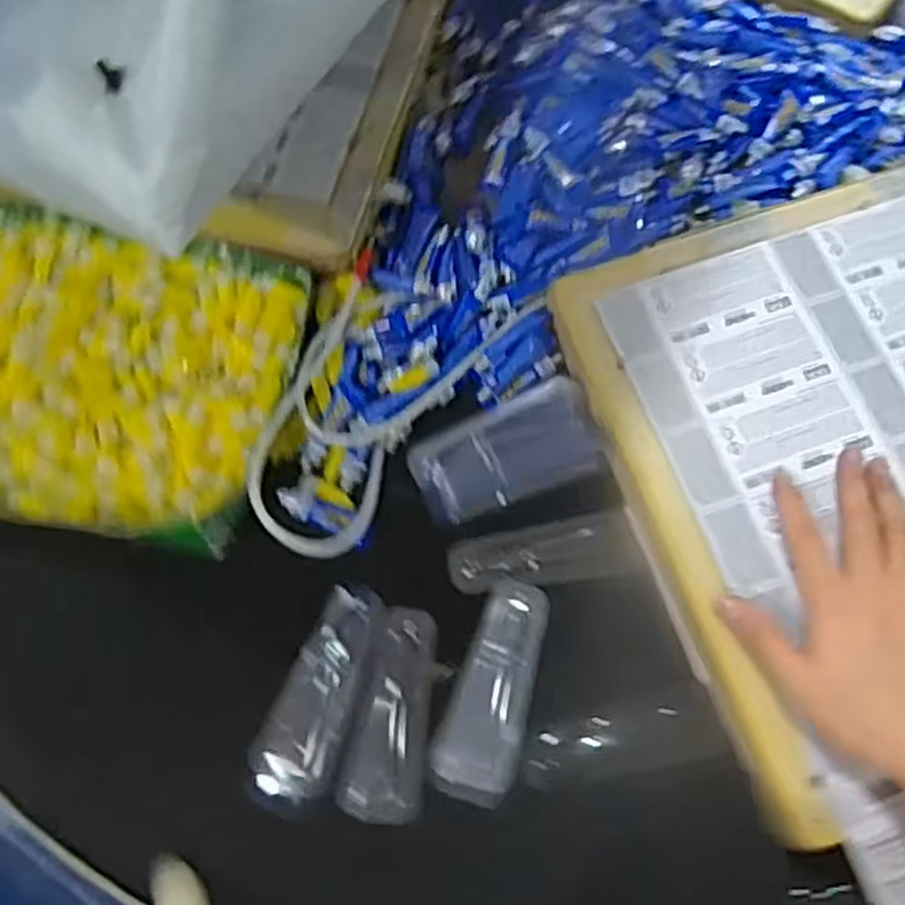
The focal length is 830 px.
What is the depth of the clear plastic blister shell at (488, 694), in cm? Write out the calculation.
Endpoints: (515, 581), (464, 800)
Real size: about 12.3 cm
Apparent size = sqrt((515 - 464)^2 + (800 - 581)^2) = 225 px
Depth = focal length * real size / apparent size = 830 * 12.3 / 225 = 45.4 cm
